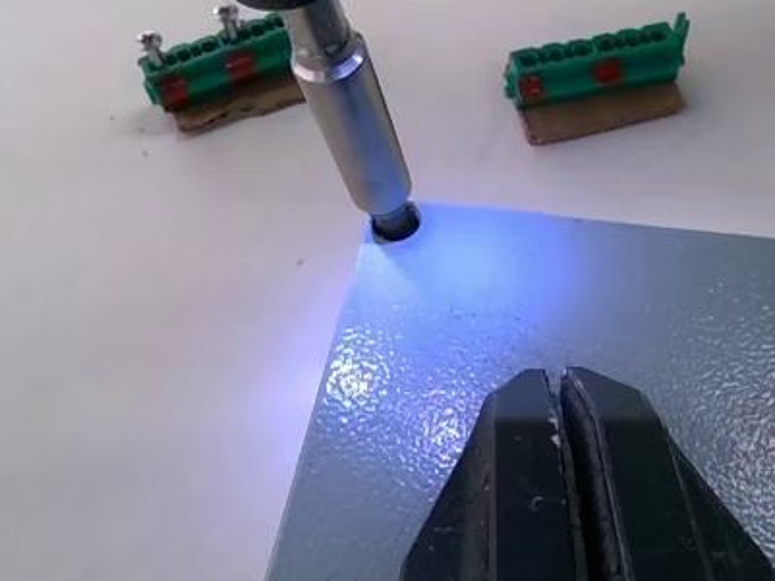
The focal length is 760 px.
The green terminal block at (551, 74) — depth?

17.7 centimetres

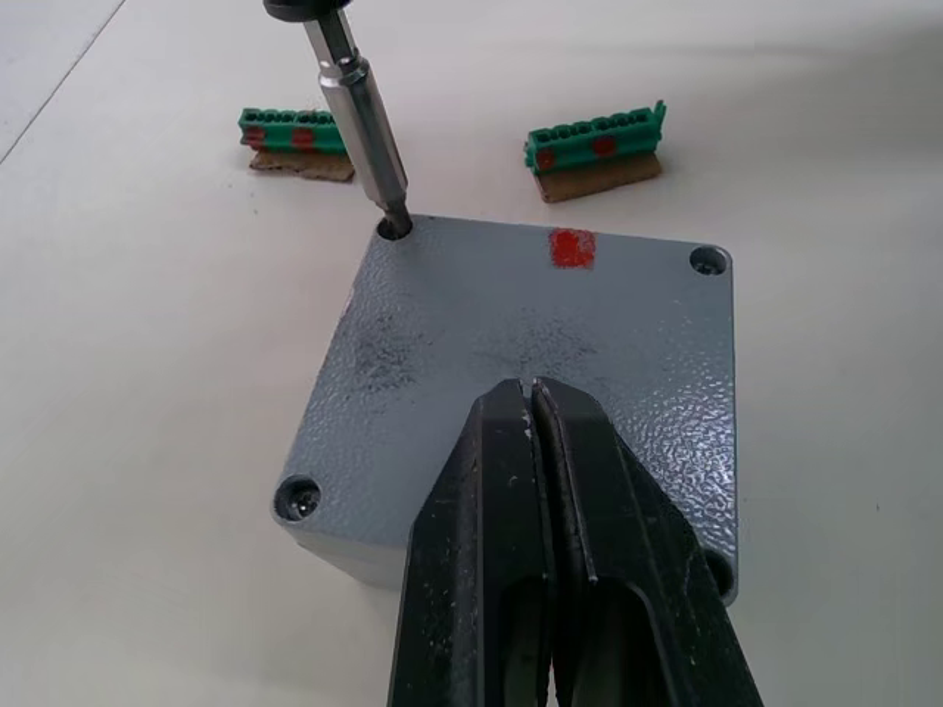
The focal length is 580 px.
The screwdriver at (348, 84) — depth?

8.8 centimetres

